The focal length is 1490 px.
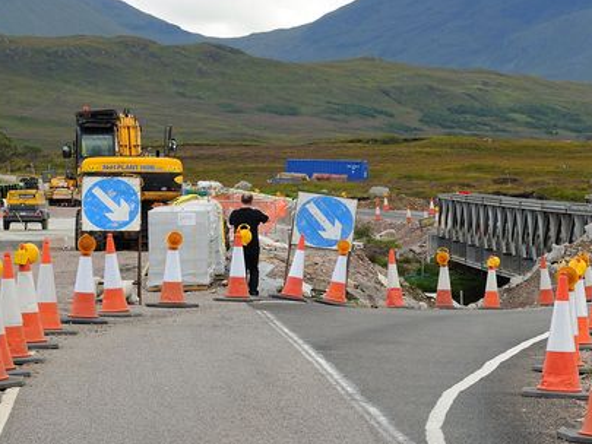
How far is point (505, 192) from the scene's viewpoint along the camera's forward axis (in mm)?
76437

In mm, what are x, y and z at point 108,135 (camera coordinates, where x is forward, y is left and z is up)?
(42827, 5365, 2494)

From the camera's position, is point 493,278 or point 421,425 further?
point 493,278

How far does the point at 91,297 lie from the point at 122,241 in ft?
65.3

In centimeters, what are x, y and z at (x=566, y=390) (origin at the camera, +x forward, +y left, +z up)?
(1324, -240, -150)

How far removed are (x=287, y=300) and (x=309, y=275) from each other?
5.70 metres

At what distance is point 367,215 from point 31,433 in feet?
195

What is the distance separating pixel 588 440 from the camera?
10.7 m

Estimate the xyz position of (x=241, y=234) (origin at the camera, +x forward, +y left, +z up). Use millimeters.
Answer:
(22857, 828, -190)

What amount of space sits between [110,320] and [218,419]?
848 centimetres

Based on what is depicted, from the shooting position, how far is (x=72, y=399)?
1238 centimetres

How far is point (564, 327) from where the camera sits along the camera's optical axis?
1310cm

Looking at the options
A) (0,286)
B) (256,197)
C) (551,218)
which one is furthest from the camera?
(256,197)

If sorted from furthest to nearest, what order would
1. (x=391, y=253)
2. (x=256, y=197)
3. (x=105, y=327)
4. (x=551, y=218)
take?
(x=256, y=197)
(x=551, y=218)
(x=391, y=253)
(x=105, y=327)

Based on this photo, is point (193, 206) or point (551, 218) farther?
point (551, 218)

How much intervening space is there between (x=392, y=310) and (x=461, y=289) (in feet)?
70.0

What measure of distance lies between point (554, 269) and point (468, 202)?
14.8 m

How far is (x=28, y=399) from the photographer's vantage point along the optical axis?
40.7ft

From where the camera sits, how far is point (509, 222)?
4487cm

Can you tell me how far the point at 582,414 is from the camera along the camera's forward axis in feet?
40.6

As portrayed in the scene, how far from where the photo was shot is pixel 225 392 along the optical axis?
42.0 feet

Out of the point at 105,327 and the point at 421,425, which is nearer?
the point at 421,425

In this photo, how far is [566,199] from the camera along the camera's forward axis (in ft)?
227
